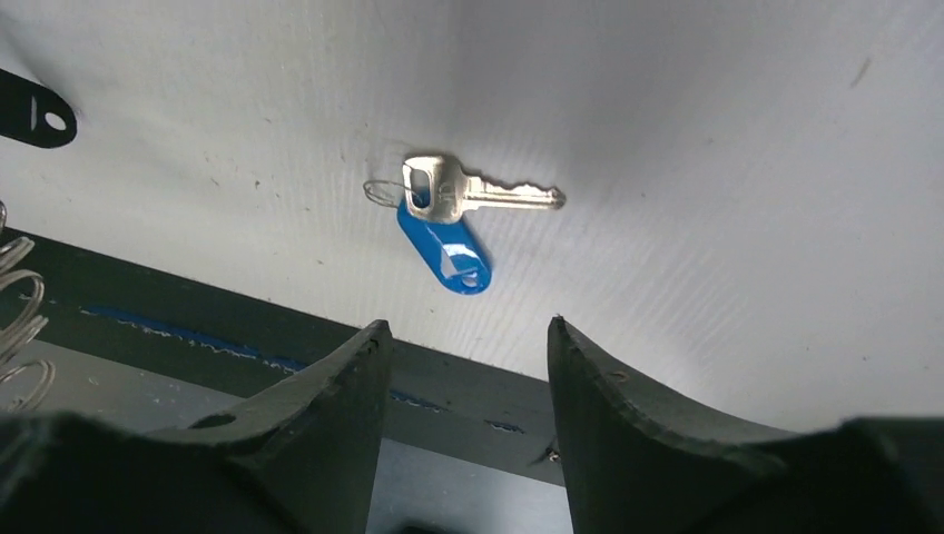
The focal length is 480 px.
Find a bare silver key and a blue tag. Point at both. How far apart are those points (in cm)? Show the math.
Bare silver key: pixel (460, 191), depth ≈ 16.0 cm
Blue tag: pixel (450, 250), depth ≈ 17.6 cm
Difference across the image ≈ 1.9 cm
Depth difference = 17.6 − 16.0 = 1.6 cm
Distance = √(difference across the image² + depth difference²) = √(1.9² + 1.6²) = 2.5 cm
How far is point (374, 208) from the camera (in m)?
0.174
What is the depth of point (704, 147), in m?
0.133
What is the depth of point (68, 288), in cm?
26.1
